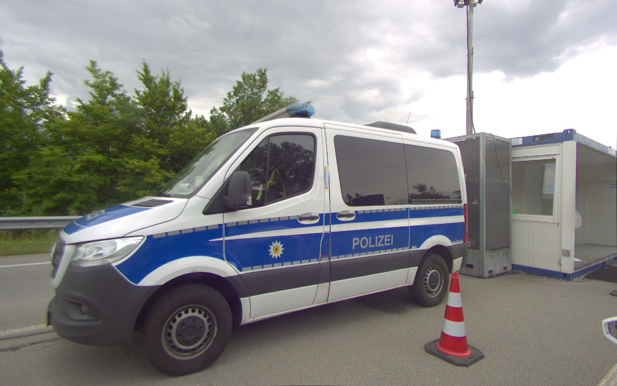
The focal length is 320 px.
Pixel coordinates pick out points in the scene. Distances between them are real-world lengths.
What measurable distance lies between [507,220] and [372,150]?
4.89 meters

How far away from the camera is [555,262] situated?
20.4 feet

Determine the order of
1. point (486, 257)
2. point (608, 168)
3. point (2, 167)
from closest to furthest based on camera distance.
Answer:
point (486, 257)
point (608, 168)
point (2, 167)

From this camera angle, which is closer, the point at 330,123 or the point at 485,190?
the point at 330,123

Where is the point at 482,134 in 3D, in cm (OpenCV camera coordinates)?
(336, -114, 620)

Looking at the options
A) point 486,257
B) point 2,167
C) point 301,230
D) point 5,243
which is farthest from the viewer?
point 2,167

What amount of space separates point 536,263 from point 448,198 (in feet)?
11.7

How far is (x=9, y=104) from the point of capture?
13.2 metres

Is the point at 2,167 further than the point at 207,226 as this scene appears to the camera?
Yes

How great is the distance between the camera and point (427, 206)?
440 centimetres

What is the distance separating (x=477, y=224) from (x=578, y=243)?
7180 millimetres

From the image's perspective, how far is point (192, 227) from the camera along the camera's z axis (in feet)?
8.46

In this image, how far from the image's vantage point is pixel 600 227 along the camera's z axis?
10197mm

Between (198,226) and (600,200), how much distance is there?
12.7 metres

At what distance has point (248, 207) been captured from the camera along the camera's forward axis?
15.5 ft

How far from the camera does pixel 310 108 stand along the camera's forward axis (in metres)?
3.39

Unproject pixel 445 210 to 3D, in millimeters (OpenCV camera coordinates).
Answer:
(1951, 209, 4579)

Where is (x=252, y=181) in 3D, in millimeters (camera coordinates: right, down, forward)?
(-877, -195, 4775)

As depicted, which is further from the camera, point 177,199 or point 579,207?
point 579,207

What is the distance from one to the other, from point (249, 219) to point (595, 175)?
12.2 meters

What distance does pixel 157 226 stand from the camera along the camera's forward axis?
251cm

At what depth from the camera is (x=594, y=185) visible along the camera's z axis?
33.8 feet

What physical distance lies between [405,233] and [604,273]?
5.42m
